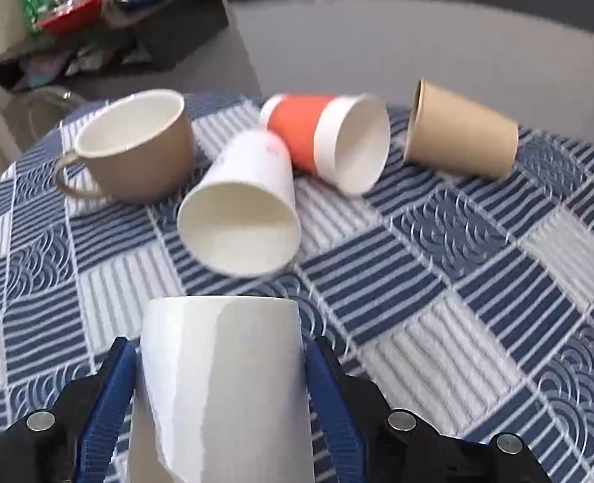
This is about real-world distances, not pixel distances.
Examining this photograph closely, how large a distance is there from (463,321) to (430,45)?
2.483 ft

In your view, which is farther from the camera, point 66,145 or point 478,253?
point 66,145

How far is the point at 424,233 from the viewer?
266 mm

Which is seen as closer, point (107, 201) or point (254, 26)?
point (107, 201)

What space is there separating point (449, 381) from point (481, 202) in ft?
0.488

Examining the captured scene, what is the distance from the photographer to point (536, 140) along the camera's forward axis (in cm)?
32.9

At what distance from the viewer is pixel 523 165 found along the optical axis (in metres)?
0.306

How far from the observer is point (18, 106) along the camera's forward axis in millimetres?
898

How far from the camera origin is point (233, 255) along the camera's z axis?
0.258 meters

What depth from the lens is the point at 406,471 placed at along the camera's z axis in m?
0.066

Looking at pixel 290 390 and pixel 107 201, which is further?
pixel 107 201

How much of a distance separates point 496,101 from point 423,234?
0.736m

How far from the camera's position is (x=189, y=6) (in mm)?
731

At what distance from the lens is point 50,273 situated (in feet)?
0.887

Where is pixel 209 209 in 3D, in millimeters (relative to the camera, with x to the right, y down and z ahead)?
(-53, -19, 231)

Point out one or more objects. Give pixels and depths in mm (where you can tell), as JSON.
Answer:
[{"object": "shelf", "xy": [116, 43]}, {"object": "brown paper cup", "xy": [461, 138], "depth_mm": 269}, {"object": "held cup", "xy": [223, 436], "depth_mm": 93}]

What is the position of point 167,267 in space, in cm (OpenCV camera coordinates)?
(-9.1, 1.8, 26.5)

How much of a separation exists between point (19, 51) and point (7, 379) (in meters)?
0.959
